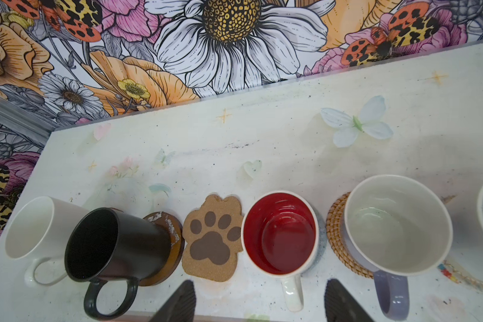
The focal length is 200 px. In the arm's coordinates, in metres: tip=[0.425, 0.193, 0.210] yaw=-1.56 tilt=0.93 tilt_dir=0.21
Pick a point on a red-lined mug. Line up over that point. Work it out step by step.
Red-lined mug: pixel (278, 233)
Where the gripper would land: (294, 281)
Offset right in the picture ≈ -0.026 m
Offset up in the picture ≈ 0.054 m
Picture right, in the arm's axes = (cos(yaw), sin(yaw)) = (cos(-1.56), sin(-1.56)) = (0.011, -1.000)
Picture up, in the arm's axes = (-sin(yaw), cos(yaw)) = (1.000, 0.011)
Move = offset right × picture right + offset up × picture up = -0.026 × (0.011, -1.000) + 0.054 × (1.000, 0.011) = (0.054, 0.027) m
New position = tip + move = (0.425, 0.193) + (0.054, 0.027) = (0.479, 0.220) m
Length of the move = √(0.054² + 0.027²) = 0.060 m
Lined up before moving (within 0.02 m)? 0.060 ≥ 0.02, so no
